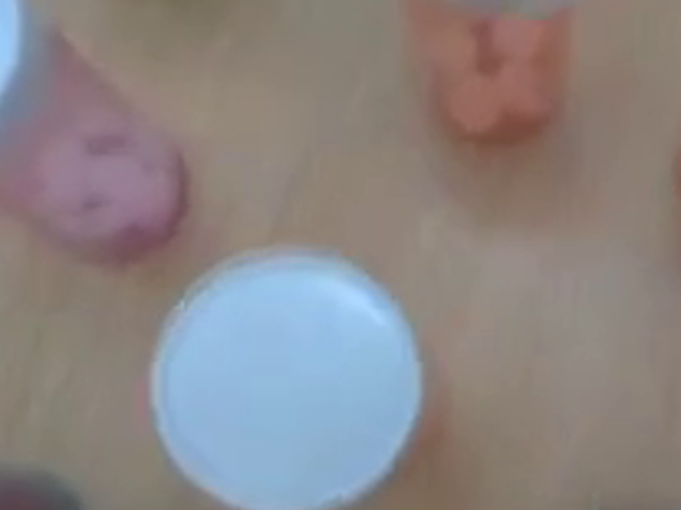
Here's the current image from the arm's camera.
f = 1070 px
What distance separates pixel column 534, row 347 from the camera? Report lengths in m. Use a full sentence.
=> Along the camera's viewing axis, pixel column 534, row 347 is 0.172 meters out.
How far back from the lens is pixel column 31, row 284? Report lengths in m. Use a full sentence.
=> Looking through the camera, pixel column 31, row 284 is about 0.191 meters away.
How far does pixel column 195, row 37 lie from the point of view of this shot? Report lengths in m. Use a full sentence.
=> Pixel column 195, row 37 is at a depth of 0.194 meters.
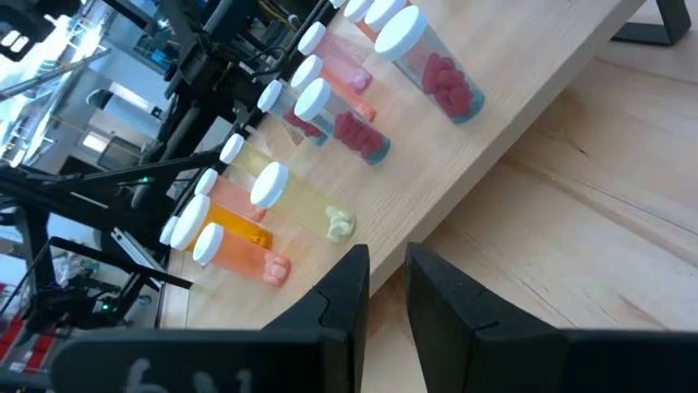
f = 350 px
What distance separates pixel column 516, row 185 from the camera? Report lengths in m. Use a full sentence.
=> Along the camera's viewing axis, pixel column 516, row 185 is 0.199 meters out.
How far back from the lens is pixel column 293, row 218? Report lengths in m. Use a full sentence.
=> Looking through the camera, pixel column 293, row 218 is about 0.211 meters away.
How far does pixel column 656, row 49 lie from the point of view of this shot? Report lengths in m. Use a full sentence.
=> Pixel column 656, row 49 is at a depth of 0.177 meters.
